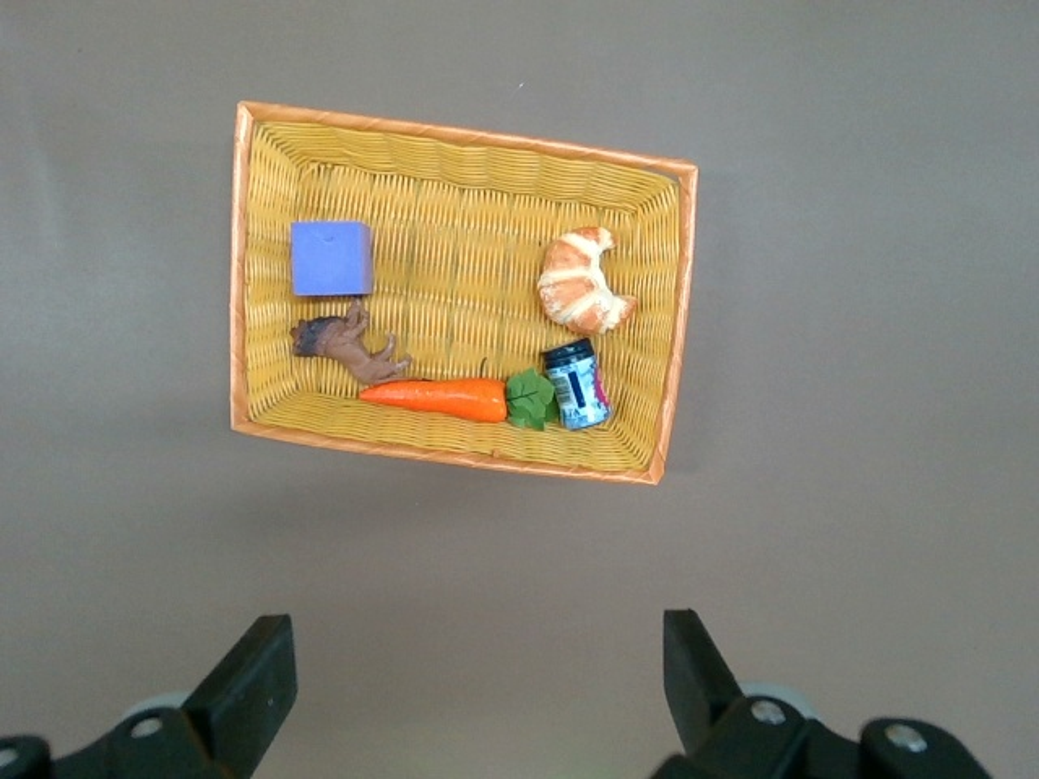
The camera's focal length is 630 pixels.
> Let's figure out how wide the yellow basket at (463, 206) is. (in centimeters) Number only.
39.4
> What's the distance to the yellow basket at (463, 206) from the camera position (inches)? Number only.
23.2
